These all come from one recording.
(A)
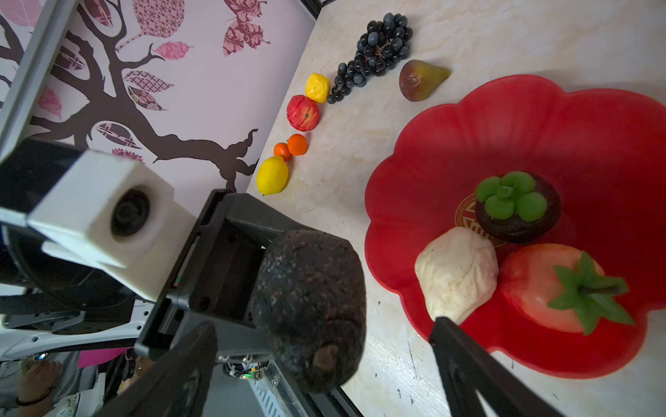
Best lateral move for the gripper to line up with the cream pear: right.
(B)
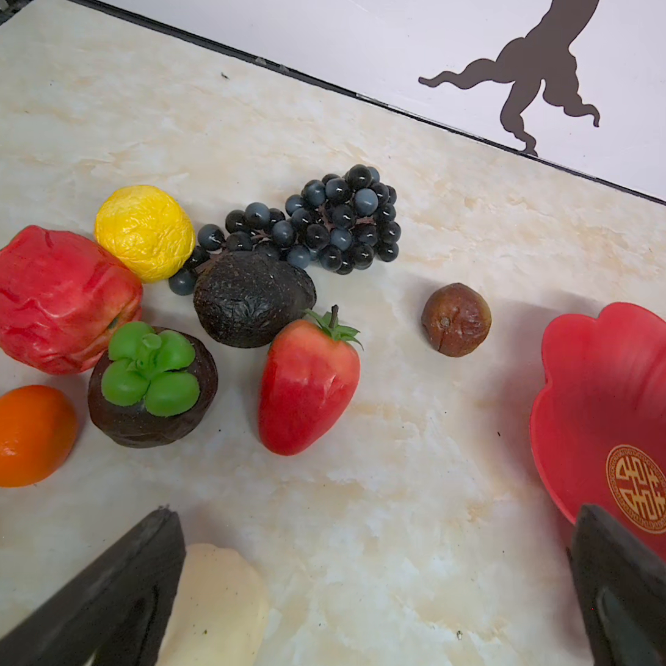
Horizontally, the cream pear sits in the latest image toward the left.
